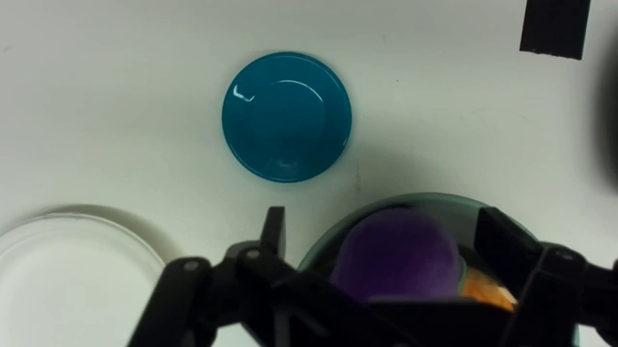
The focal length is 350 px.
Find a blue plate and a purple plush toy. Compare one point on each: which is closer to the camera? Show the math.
Blue plate: pixel (287, 118), depth ≈ 27.8 cm
Purple plush toy: pixel (400, 253), depth ≈ 16.7 cm
Depths: 16.7 < 27.8
Closer: purple plush toy
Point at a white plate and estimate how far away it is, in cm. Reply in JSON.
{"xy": [72, 284], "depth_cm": 28.1}
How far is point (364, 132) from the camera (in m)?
0.282
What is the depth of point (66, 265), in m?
0.280
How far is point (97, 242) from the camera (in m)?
0.277
